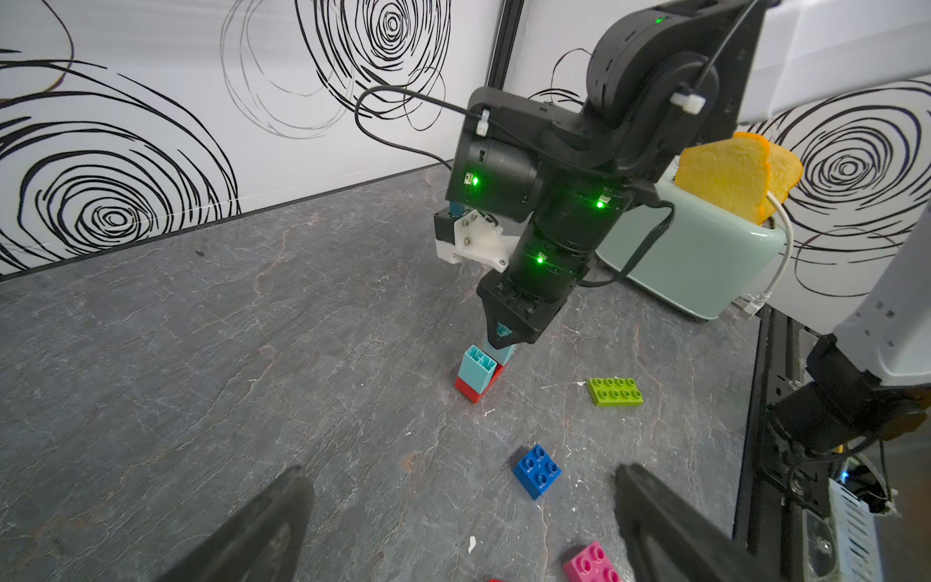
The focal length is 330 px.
Q1. Estimate the straight-line distance from the gripper tips to the light blue block at (476, 370). [cm] Roughly is fine.
A1. 24 cm.

